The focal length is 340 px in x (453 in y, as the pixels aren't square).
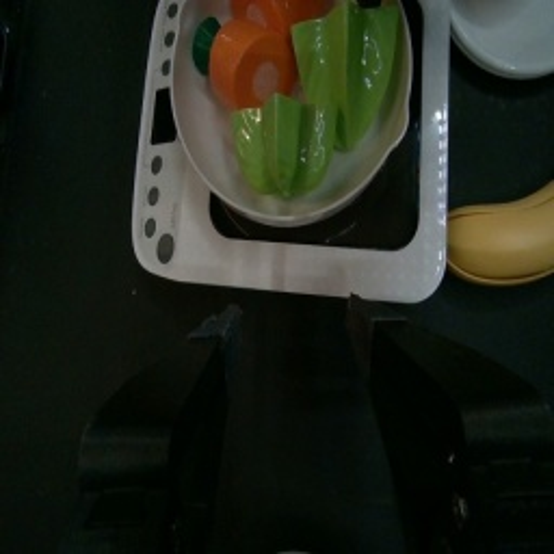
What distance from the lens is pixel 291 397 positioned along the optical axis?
0.672ft

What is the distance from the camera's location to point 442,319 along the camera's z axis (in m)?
0.200

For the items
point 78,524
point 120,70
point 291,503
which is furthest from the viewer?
point 120,70

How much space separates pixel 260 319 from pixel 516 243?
14.5 centimetres

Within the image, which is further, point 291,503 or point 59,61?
point 59,61

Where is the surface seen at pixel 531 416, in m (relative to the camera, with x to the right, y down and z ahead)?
(0.054, 0.022, 0.071)

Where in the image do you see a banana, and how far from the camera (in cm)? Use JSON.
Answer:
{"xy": [503, 236], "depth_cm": 17.9}

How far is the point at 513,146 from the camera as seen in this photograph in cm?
20.8

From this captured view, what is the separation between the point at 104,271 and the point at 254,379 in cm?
11.9

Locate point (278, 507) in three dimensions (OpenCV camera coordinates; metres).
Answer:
(0.001, 0.100, 0.196)

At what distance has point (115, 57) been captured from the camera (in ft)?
0.853

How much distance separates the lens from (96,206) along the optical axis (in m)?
0.243

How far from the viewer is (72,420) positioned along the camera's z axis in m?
0.220

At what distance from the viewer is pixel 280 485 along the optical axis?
0.650 feet

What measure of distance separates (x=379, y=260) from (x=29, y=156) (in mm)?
261

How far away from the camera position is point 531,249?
0.176m

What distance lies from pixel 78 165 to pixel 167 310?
111 millimetres

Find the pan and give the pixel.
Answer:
(206,148)

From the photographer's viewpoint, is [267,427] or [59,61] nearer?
[267,427]
